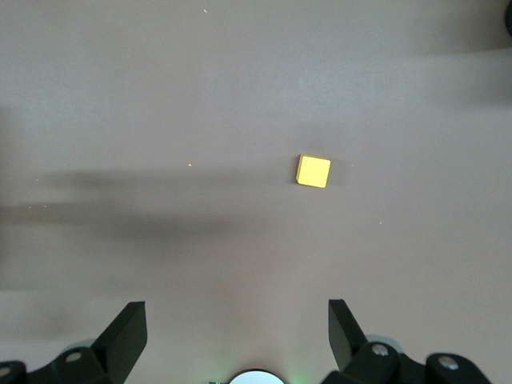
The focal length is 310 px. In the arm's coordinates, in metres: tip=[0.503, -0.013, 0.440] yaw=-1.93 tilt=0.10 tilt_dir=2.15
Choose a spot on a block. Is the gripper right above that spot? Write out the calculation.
Block: at (314, 170)
Where the gripper would land: (264, 178)
Gap right in the picture ~ 0.090 m
Gap up in the picture ~ 0.021 m
Picture right, in the arm's axes = (cos(yaw), sin(yaw)) = (cos(-1.93), sin(-1.93)) = (-0.352, -0.936)
Picture up, in the arm's axes = (-sin(yaw), cos(yaw)) = (0.936, -0.352)
Move = gap right * picture right + gap up * picture up = 0.090 * (-0.352, -0.936) + 0.021 * (0.936, -0.352) = (-0.012, -0.092) m
Goal = tip + move = (0.503, -0.013) + (-0.012, -0.092) = (0.491, -0.105) m
Distance to move = sqrt((-0.012)**2 + (-0.092)**2) = 0.093 m
Lined up (within 0.02 m)? 0.093 >= 0.02, so no
